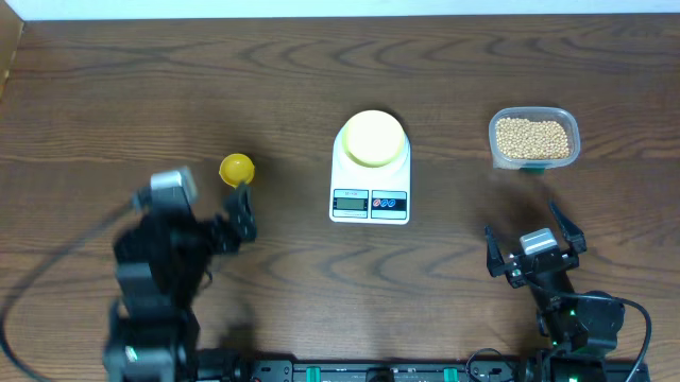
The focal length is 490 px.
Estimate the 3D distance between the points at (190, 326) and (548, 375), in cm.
45.9
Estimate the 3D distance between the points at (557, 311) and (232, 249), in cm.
44.9
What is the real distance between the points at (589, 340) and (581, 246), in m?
0.174
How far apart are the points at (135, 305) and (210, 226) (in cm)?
13.1
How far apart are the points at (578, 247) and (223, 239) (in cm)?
50.6
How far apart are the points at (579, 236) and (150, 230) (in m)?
0.563
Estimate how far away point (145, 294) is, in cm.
49.1
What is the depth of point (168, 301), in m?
0.506
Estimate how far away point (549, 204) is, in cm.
73.5
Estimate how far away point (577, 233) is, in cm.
68.3
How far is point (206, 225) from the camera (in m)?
0.598
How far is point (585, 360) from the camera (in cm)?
65.0
